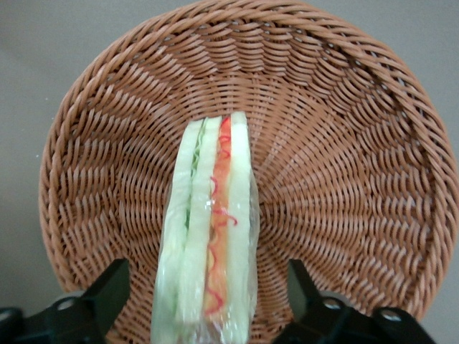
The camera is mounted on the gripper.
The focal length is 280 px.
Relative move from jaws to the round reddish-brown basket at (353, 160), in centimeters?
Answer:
right by 10.9 cm / up by 5.4 cm / forward by 6.5 cm
